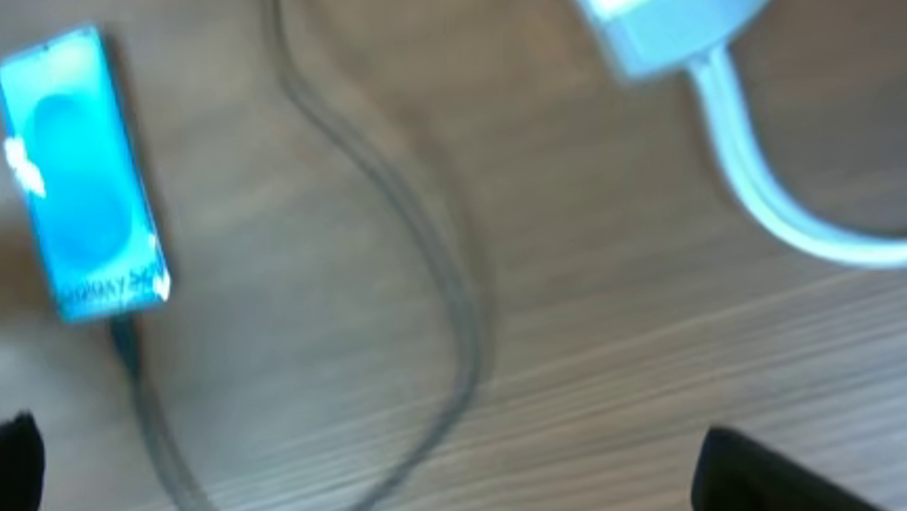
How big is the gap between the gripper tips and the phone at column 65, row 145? 12.3 inches
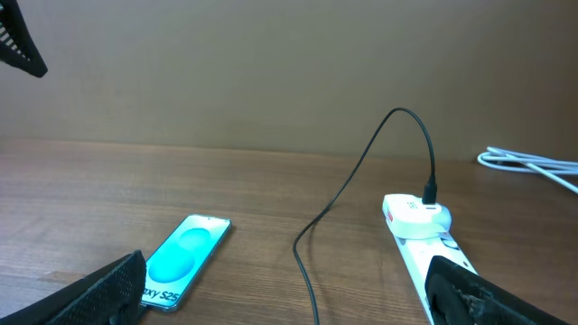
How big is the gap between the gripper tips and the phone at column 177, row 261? 11.3 inches
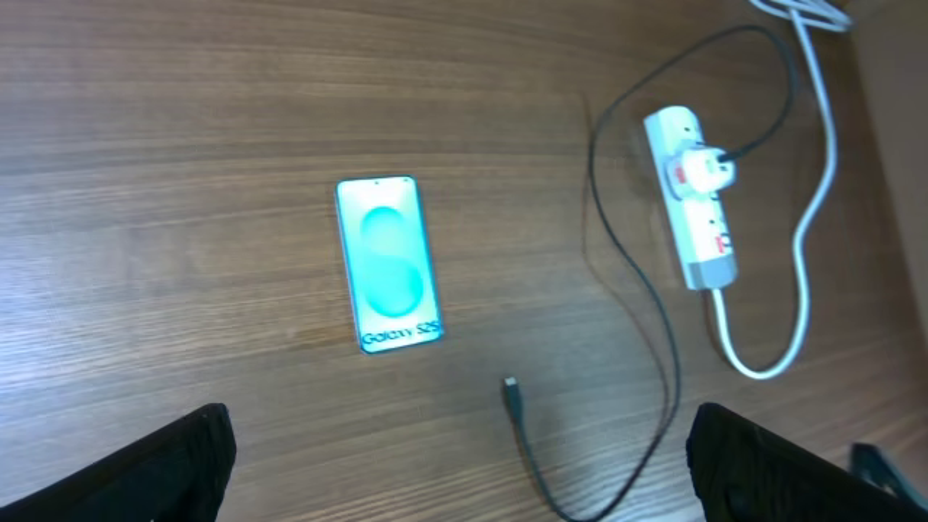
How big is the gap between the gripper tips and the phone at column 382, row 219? 12.6 inches
